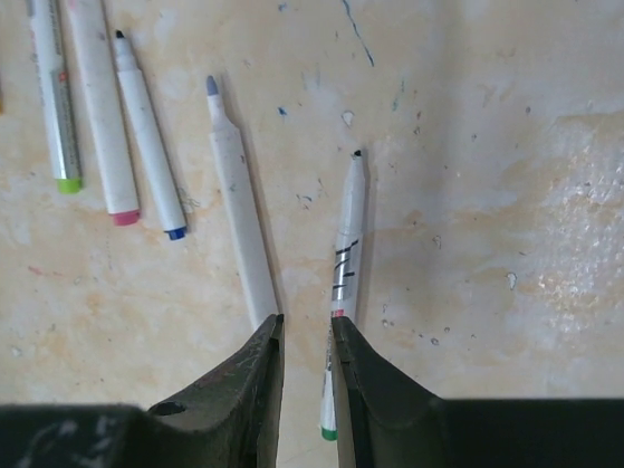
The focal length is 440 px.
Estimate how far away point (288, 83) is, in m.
0.163
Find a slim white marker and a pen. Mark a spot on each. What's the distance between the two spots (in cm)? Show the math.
Slim white marker: pixel (224, 136), depth ~ 16.9 cm
Pen: pixel (50, 66), depth ~ 18.4 cm
Offset in the image plane ~ 8.5 cm
Depth offset = 18.4 - 16.9 = 1.5 cm
Total distance = sqrt(offset in the image plane**2 + depth offset**2) = sqrt(8.5**2 + 1.5**2) = 8.6 cm
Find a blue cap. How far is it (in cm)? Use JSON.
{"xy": [178, 234], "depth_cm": 19.3}
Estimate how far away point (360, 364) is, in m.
0.099
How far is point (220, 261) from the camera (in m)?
0.199
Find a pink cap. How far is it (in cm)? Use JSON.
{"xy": [123, 219], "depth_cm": 19.8}
